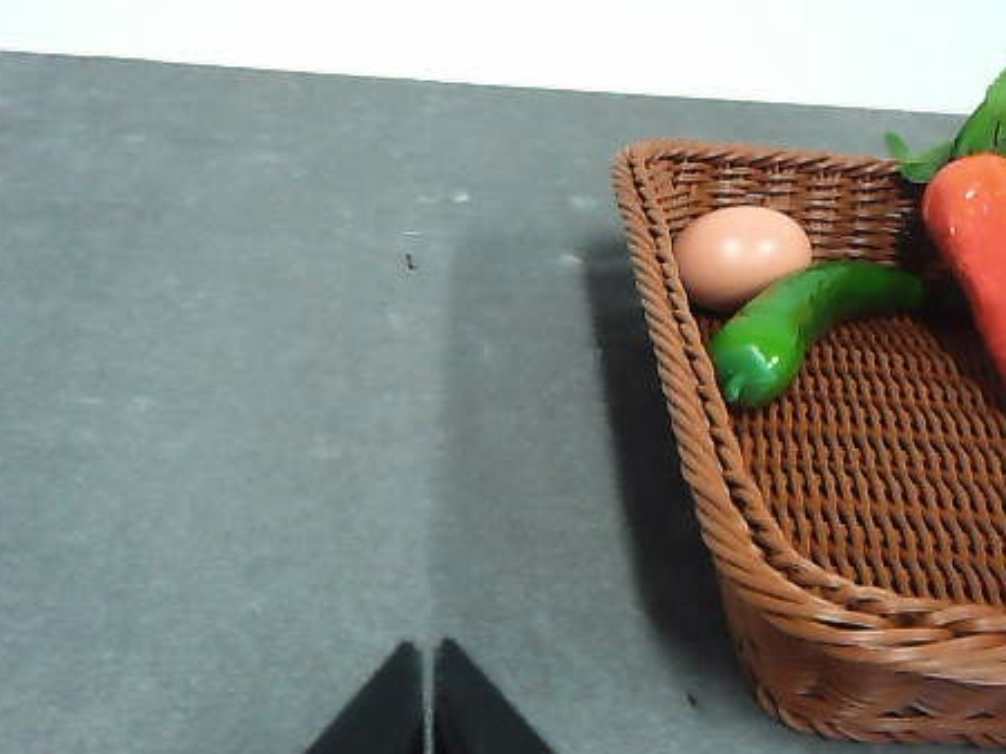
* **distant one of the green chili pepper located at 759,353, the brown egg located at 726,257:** brown egg
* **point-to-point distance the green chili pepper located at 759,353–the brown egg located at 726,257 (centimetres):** 7.2
